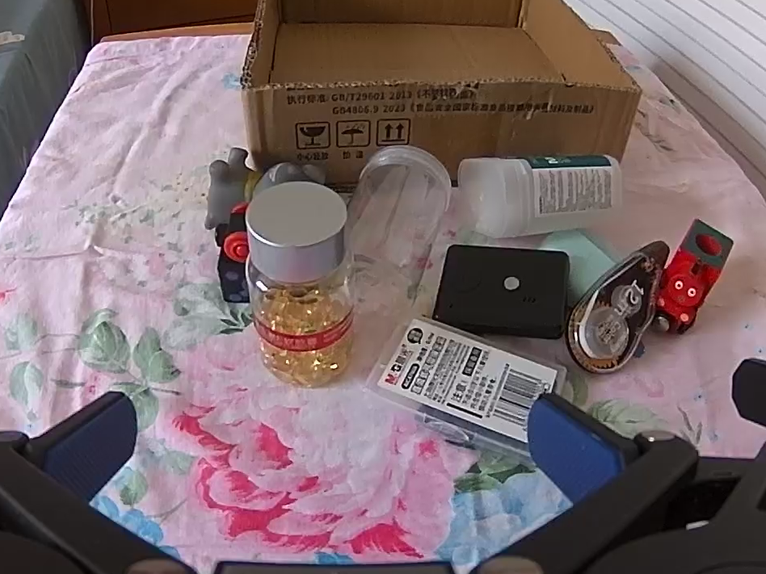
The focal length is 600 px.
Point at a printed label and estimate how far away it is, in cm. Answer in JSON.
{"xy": [465, 371], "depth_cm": 27.6}
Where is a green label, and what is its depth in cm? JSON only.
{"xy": [542, 194], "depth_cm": 31.0}
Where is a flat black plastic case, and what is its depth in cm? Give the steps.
Position in the image: (502, 291)
Endpoints: (438, 288), (568, 295)
Size in the image = sqrt((568 - 438)^2 + (295 - 288)^2) = 130 px
Physical size ≈ 6.8 cm
Depth = focal length * physical size / size in the image = 600 * 6.8 / 130 = 31.4 cm
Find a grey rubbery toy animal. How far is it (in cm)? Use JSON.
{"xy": [231, 190], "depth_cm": 33.6}
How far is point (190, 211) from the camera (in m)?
0.373
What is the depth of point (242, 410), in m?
0.274
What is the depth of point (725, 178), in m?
0.396
